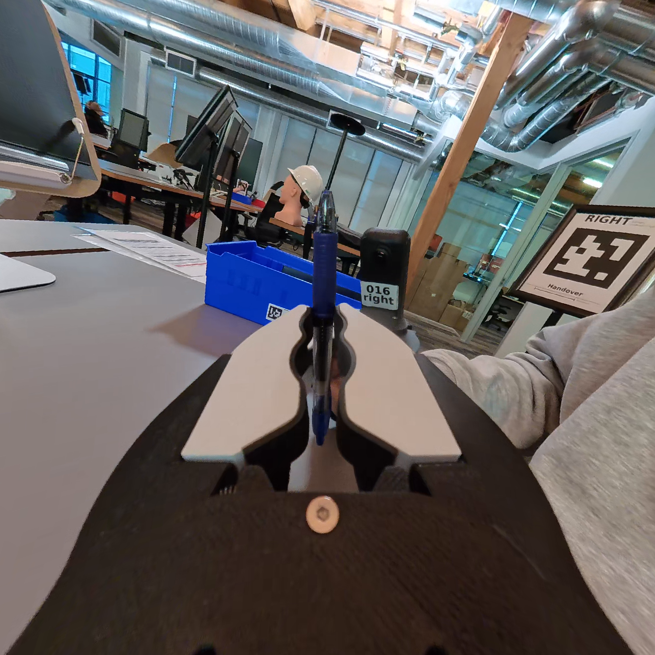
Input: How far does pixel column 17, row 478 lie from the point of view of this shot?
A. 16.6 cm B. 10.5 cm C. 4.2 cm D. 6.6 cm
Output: A.
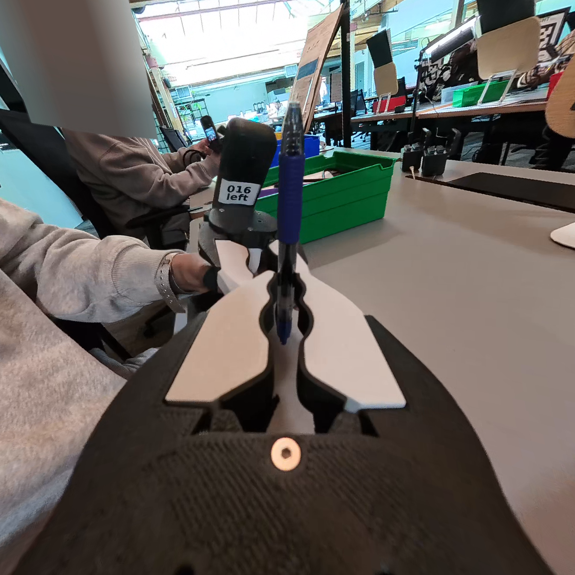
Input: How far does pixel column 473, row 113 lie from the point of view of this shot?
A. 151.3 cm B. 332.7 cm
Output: A.
